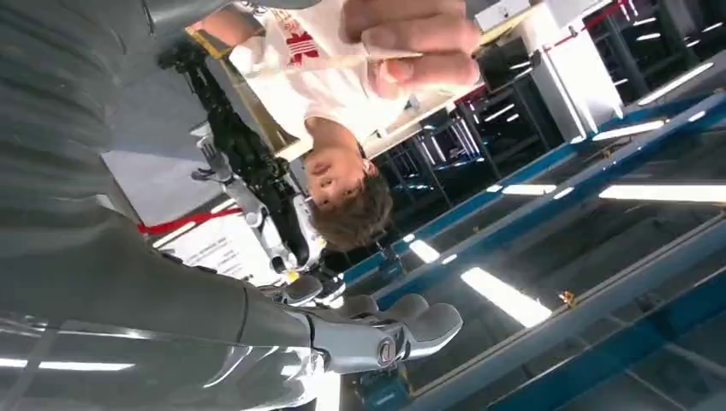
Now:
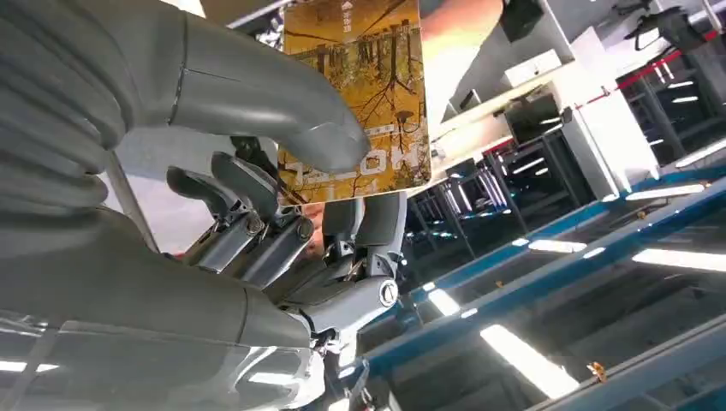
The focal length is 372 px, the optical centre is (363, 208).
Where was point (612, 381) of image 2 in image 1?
[580, 307]
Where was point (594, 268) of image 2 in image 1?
[564, 207]
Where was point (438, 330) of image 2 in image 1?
[421, 278]
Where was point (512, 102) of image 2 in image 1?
[483, 47]
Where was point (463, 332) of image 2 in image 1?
[445, 277]
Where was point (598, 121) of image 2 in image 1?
[566, 63]
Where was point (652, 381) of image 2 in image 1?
[615, 302]
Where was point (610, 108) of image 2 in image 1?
[577, 49]
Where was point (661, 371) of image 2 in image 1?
[623, 293]
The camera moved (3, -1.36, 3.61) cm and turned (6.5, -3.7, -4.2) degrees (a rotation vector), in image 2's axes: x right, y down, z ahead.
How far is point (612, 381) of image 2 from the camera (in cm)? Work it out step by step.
Same point in image 1: (580, 307)
Lens distortion: small
Without the rotation = (580, 307) rotated by (-6.5, 3.7, 4.2) degrees = (613, 377)
Disparity in y = 377 − 381 = -4 px, too small to triangulate
Depth ≈ 193.7 cm
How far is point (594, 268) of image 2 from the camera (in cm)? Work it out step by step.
Same point in image 1: (564, 207)
Lens distortion: small
Without the rotation = (564, 207) rotated by (-6.5, 3.7, 4.2) degrees = (596, 267)
Disparity in x = 596 − 594 = 2 px, too small to triangulate
Depth ≈ 400.8 cm
